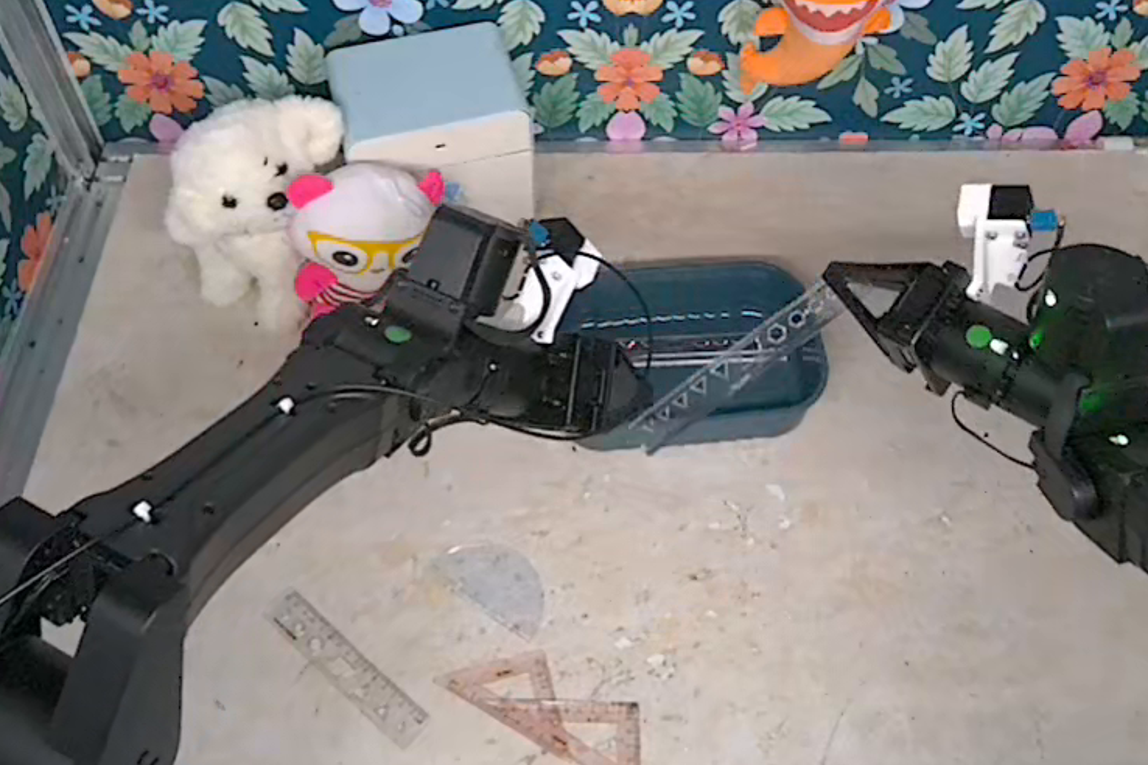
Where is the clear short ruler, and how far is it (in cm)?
(394, 711), 86.0 cm
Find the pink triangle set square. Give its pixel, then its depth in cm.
(518, 689), 87.1 cm
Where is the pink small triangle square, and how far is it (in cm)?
(604, 736), 84.8 cm
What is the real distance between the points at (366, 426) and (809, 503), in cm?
50.2
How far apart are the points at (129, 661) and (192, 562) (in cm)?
5.1
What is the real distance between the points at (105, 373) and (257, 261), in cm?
18.4
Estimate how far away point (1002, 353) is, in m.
0.722
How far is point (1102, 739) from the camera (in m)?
0.845
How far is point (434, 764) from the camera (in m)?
0.838
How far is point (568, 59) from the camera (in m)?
1.183
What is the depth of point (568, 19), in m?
1.143
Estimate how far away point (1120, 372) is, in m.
0.655
